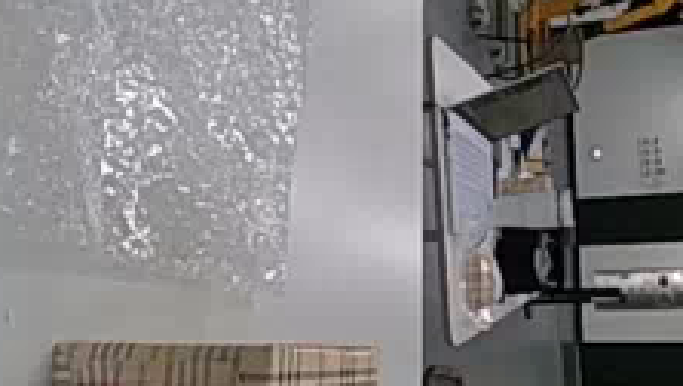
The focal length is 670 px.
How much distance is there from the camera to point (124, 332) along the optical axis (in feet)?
1.064

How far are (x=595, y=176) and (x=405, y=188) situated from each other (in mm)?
8256

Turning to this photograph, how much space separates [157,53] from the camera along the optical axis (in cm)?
35.7

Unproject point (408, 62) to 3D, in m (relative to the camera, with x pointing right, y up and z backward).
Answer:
(0.079, 0.149, -0.764)

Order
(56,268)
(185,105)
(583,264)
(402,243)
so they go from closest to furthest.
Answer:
(56,268) → (185,105) → (402,243) → (583,264)

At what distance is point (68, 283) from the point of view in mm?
297

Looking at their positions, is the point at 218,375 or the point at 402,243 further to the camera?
the point at 402,243

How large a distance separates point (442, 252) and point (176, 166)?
939 mm

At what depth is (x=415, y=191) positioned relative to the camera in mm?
742

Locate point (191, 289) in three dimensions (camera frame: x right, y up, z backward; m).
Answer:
(-0.081, -0.053, -0.375)

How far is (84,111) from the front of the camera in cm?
31.3

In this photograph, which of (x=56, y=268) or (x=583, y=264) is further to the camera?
(x=583, y=264)

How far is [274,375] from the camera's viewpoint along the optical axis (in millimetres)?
242

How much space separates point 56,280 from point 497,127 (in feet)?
4.054

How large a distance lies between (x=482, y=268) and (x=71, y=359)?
1.102 meters

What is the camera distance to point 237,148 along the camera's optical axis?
393mm

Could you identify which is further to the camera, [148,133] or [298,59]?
[298,59]

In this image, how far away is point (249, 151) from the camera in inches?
15.67

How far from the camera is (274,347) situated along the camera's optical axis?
0.803ft

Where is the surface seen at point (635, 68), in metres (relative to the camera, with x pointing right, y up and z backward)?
(3.721, 1.576, -8.089)

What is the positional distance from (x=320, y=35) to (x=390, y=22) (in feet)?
0.612

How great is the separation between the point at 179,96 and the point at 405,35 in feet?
1.447

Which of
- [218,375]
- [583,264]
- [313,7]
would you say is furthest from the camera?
[583,264]
